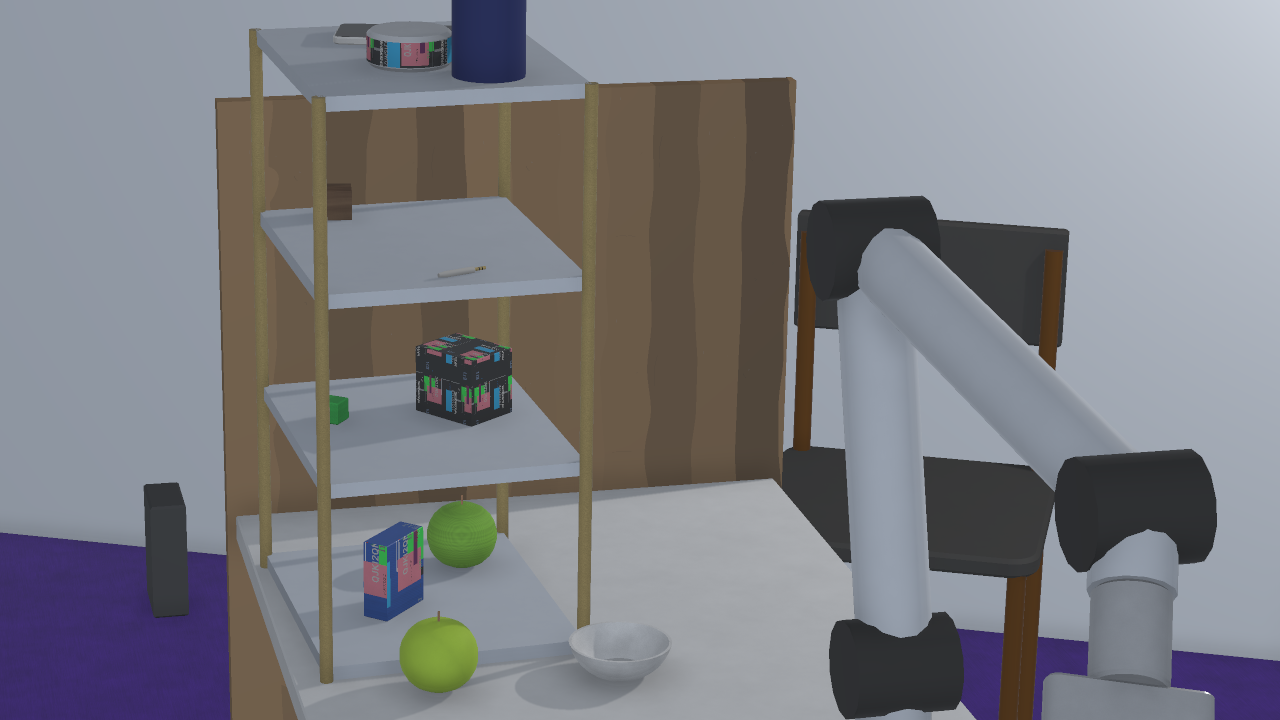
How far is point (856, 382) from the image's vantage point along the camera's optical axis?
2701mm

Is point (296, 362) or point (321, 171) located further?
point (296, 362)

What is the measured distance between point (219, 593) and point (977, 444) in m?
1.377

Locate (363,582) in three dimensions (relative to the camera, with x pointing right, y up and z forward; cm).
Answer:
(-29.7, -23.9, 320.4)

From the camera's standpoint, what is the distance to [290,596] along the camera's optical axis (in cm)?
316.3

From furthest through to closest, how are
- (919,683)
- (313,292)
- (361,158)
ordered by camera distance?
(361,158) > (313,292) > (919,683)

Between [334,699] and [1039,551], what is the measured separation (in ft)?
5.513

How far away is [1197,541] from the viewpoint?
2331 millimetres

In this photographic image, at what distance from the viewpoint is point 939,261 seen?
8.685ft

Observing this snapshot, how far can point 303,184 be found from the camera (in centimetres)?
332.4

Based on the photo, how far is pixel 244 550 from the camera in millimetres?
3359

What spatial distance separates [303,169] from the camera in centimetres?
331.9

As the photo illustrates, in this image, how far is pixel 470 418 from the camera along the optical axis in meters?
3.099

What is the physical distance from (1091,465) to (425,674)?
862 millimetres

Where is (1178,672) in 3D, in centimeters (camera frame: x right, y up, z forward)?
(92.0, -53.4, 509.7)

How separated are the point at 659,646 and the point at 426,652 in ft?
0.830

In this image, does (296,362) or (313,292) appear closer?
(313,292)

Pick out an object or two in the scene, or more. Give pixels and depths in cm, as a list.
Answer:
- can (409, 46): 290.6 cm
- box (464, 379): 309.2 cm
